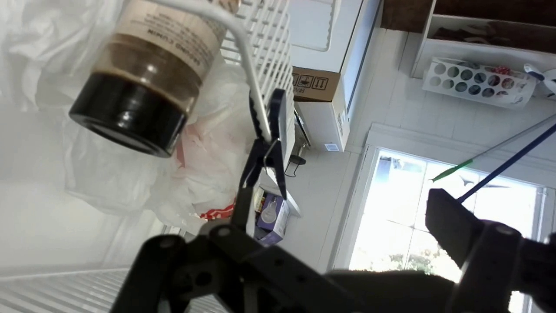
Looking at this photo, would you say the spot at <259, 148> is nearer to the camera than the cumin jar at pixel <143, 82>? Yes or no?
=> no
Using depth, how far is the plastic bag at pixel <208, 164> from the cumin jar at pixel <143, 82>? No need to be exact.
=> 13 cm
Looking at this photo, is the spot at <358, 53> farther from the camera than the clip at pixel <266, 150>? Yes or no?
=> yes
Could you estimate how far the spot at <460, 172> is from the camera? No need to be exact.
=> 149 cm
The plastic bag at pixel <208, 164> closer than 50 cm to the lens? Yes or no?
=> yes
